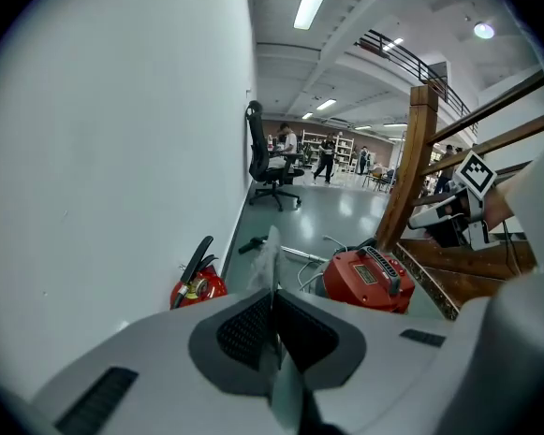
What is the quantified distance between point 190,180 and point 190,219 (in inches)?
4.75

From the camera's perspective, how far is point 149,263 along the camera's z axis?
0.714ft

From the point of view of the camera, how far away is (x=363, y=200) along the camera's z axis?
224.6 cm

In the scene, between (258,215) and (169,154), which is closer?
(169,154)

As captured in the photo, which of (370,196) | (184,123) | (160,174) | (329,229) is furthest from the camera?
(370,196)

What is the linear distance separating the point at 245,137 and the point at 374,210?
2051 millimetres

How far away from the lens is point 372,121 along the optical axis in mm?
4208

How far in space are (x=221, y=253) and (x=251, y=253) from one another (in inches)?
10.19

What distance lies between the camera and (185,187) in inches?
14.40

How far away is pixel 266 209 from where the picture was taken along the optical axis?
5.297 ft

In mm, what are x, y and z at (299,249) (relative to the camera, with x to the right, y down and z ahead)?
(201, 235, 1014)

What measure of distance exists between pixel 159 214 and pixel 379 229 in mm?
1364

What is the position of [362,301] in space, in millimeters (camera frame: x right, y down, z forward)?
(175, 161, 218)

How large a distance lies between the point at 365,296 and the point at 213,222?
1.967ft

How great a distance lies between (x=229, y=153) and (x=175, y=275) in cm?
77.0

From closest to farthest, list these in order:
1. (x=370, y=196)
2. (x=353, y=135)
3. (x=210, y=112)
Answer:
(x=210, y=112) → (x=370, y=196) → (x=353, y=135)

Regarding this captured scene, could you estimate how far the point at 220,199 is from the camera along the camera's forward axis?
701mm

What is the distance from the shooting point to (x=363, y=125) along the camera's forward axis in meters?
4.424

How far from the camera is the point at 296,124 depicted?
16.425 feet

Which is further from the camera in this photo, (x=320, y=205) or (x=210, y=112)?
(x=320, y=205)

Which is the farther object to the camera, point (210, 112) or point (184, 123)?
point (210, 112)

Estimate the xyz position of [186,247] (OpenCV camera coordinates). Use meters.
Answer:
(-0.251, 0.087, 0.373)

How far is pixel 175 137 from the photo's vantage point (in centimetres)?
28.9
